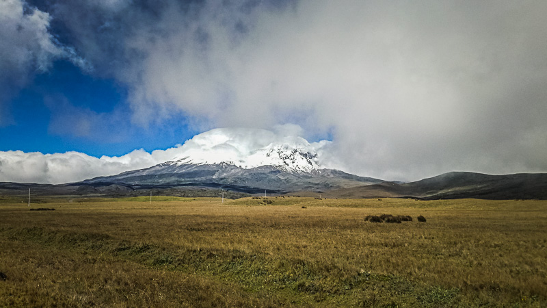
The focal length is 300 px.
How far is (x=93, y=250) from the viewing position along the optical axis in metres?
22.9

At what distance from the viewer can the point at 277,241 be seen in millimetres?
24312

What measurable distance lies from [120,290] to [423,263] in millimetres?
15035

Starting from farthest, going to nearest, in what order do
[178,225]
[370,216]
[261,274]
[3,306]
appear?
1. [370,216]
2. [178,225]
3. [261,274]
4. [3,306]

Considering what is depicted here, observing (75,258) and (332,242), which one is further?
(332,242)

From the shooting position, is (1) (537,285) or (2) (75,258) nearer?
(1) (537,285)

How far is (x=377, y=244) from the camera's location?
22.7 meters

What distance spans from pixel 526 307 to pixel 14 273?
69.8ft

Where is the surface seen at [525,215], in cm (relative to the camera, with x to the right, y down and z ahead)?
(3718, 913, 4422)

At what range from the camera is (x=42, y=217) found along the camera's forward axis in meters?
50.8

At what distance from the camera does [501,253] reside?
18578 mm

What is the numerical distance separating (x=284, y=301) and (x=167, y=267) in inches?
367

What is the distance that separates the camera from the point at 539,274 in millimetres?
13992

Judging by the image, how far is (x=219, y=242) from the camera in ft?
78.3

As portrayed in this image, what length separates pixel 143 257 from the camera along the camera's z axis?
20594 mm

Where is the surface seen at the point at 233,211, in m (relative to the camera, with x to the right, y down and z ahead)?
(-9.22, 13.32, 69.06)

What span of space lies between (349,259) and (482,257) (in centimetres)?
802

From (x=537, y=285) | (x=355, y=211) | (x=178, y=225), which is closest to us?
(x=537, y=285)

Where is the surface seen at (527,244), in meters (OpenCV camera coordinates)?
(18.16, 6.43, 21.42)

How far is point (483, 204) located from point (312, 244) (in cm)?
6594

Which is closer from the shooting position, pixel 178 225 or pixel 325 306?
pixel 325 306

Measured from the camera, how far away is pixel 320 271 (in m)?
15.2

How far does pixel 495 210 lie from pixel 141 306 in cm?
6739
